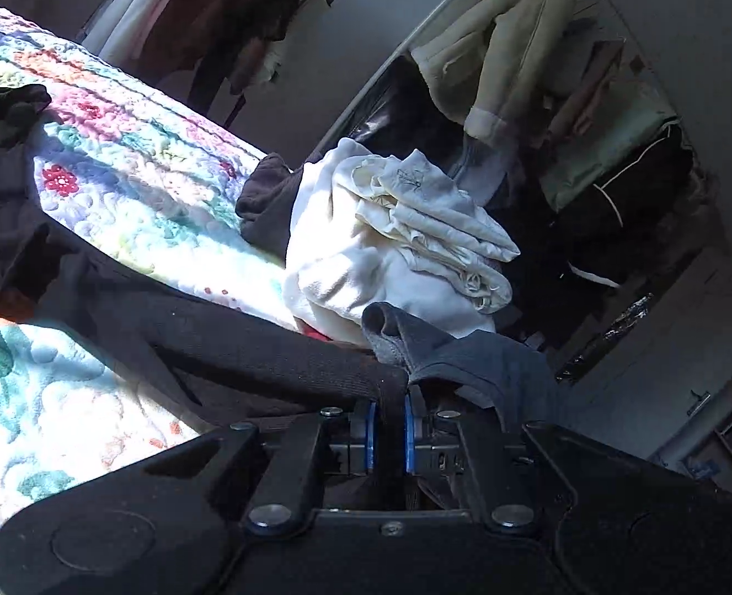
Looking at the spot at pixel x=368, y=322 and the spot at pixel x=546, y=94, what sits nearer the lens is the spot at pixel x=368, y=322.
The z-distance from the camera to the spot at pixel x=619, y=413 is 253.2cm.
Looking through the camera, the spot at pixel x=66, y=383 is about 20.0cm away.
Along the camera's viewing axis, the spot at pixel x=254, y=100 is 105.0cm out.
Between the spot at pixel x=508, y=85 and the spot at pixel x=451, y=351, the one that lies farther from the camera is the spot at pixel x=508, y=85.
